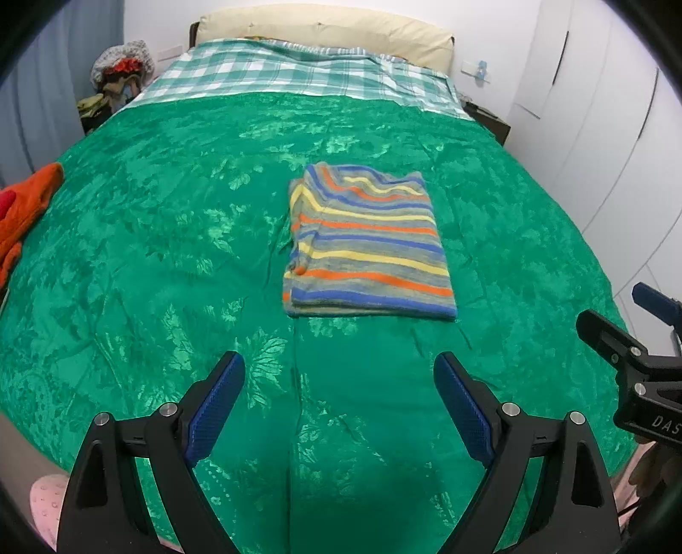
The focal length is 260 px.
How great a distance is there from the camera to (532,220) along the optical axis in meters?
0.432

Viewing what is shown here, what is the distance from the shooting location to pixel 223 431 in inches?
7.02

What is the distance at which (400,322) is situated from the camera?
266 millimetres

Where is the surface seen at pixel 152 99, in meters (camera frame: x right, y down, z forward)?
(-0.950, -0.933, 0.836)

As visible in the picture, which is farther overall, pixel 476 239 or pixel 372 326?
pixel 476 239

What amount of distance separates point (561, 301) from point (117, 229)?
726mm

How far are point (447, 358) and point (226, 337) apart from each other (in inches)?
7.99

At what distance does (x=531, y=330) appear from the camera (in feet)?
0.908

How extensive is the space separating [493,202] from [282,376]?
1.631 ft

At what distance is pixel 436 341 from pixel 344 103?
87.5 centimetres

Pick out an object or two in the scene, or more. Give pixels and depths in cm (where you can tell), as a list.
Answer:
- striped garment [367, 245]: 29.8 cm
- checked sheet [307, 76]: 97.1 cm
- green bedspread [171, 255]: 28.2 cm
- cluttered nightstand [115, 85]

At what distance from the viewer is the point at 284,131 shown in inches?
21.29

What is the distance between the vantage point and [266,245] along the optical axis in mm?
309

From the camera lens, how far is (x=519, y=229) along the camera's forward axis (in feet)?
1.325

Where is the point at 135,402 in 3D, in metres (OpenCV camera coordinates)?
(-0.192, 0.115, 0.173)

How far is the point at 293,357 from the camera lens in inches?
9.05

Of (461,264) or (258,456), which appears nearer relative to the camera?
(258,456)

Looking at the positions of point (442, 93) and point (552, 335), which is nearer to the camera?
point (552, 335)
